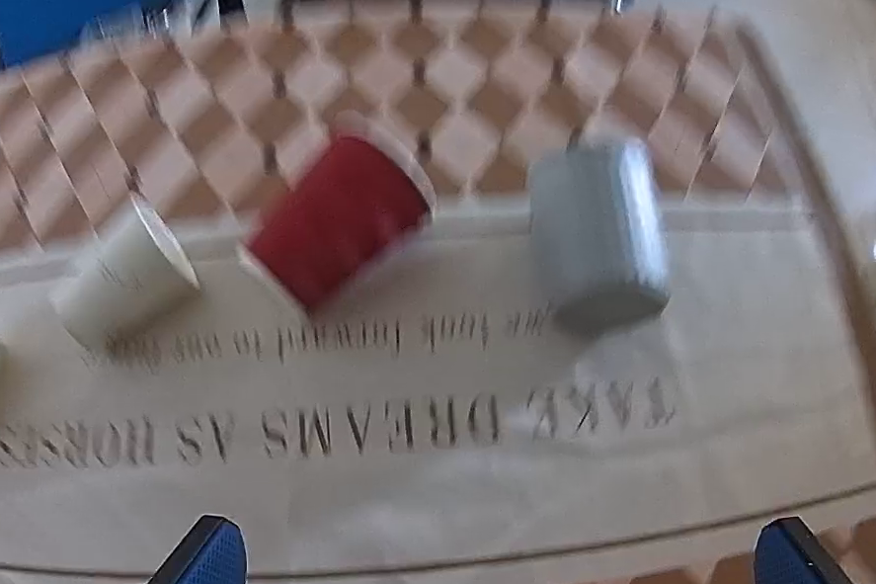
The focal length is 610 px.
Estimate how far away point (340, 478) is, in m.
0.396
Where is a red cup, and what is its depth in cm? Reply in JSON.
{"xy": [358, 200], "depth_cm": 36.7}
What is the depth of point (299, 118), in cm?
49.1
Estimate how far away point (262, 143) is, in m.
0.479
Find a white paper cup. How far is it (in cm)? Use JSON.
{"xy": [134, 276], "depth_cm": 37.1}
